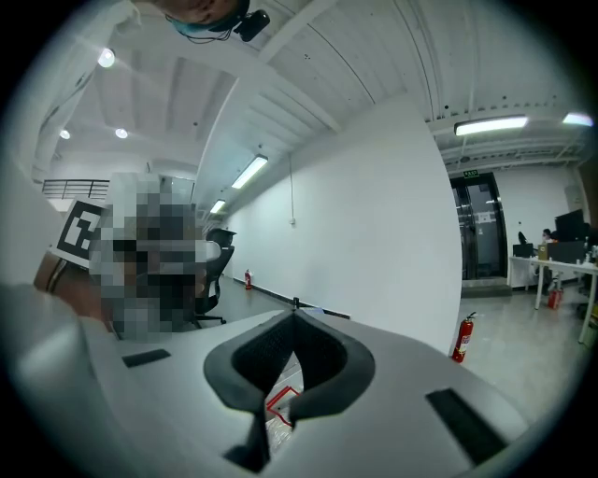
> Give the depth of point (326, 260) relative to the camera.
1.67 meters
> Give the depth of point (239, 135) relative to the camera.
1.67 meters
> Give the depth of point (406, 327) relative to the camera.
1.00 meters
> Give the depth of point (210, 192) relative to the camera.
3.18 meters
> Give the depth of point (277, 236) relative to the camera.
2.39 meters
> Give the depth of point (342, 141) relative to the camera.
1.49 meters
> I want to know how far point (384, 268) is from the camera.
1.20 meters
